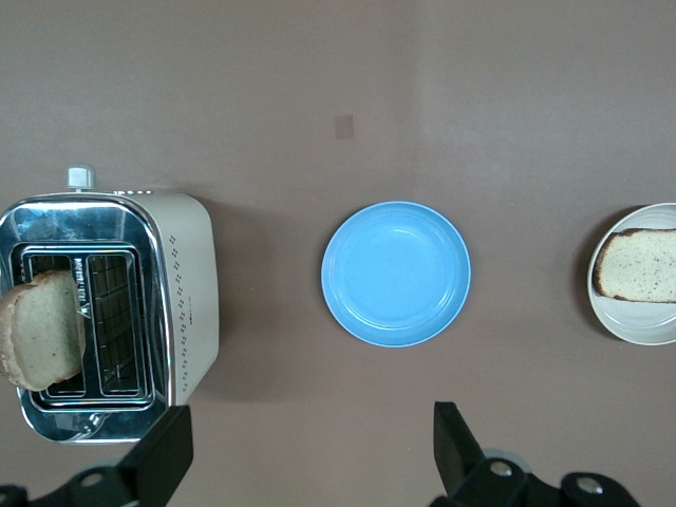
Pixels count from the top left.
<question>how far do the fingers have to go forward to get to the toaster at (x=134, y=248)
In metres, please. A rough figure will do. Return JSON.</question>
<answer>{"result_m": 0.21}</answer>
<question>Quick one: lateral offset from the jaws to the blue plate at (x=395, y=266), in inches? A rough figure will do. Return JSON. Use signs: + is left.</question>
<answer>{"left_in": -3}</answer>
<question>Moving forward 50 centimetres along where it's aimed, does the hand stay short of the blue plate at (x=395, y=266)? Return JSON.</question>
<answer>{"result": false}</answer>
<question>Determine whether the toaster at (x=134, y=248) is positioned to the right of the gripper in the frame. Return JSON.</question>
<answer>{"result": false}</answer>
